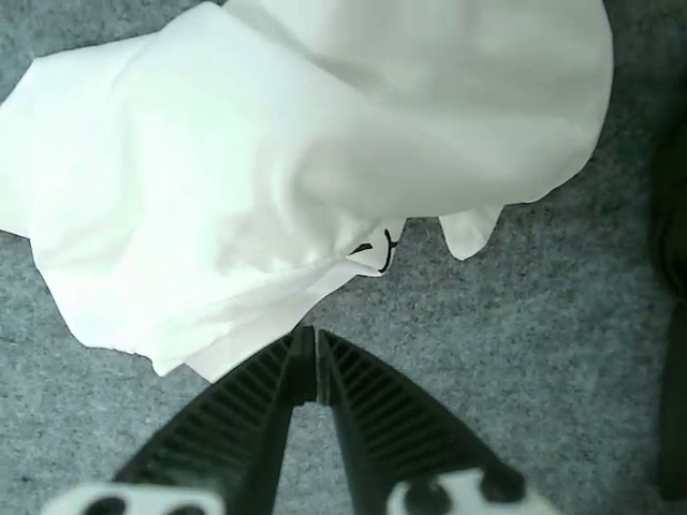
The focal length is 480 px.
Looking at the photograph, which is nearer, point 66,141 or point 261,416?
point 261,416

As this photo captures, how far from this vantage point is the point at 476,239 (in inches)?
7.16

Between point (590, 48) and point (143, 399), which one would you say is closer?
point (590, 48)

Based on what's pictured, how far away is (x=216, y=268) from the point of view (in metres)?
0.16

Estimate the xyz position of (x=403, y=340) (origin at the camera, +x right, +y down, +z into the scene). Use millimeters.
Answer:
(27, 36, 213)

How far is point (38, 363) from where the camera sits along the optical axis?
8.98 inches

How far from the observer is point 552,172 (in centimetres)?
16.0

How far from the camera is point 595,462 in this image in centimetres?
22.6

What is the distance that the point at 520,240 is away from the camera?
19.6 centimetres

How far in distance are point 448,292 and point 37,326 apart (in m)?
0.19

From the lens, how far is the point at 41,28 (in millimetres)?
180

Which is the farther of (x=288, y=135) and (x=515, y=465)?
(x=515, y=465)

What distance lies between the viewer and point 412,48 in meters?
0.14

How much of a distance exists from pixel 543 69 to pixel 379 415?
115mm

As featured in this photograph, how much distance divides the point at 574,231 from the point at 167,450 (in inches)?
6.69

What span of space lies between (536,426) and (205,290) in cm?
16.0

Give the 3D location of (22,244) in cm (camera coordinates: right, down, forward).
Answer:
(-13.8, -0.6, 20.9)

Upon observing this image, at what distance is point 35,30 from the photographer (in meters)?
0.18

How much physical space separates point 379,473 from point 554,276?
147mm

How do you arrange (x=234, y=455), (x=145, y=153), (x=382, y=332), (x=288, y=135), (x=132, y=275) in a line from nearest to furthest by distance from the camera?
(x=234, y=455) < (x=288, y=135) < (x=145, y=153) < (x=132, y=275) < (x=382, y=332)

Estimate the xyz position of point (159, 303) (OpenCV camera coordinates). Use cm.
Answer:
(-6.5, 1.6, 17.5)

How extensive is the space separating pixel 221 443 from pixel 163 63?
0.11m

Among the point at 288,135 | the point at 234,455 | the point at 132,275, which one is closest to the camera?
the point at 234,455
